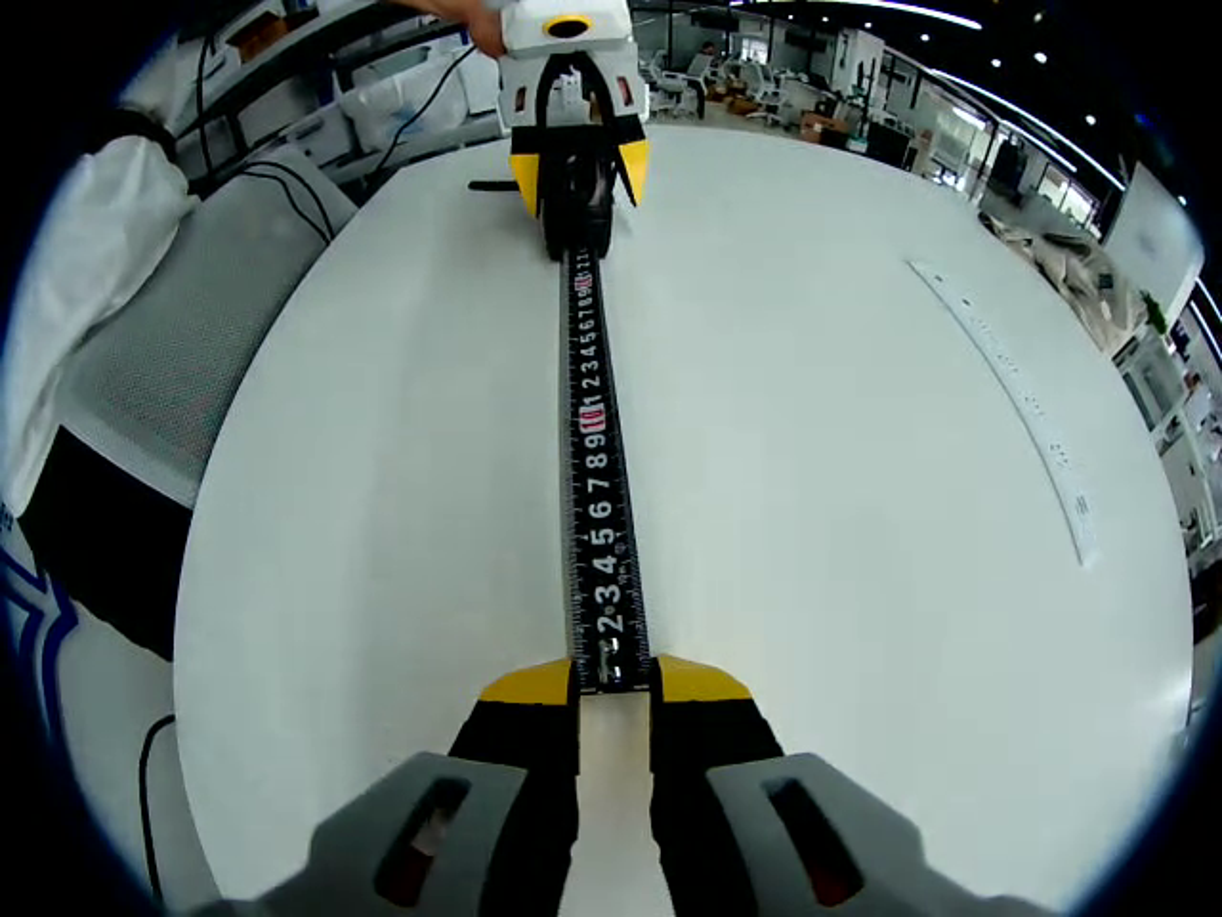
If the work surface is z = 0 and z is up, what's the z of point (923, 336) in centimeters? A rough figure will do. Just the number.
0

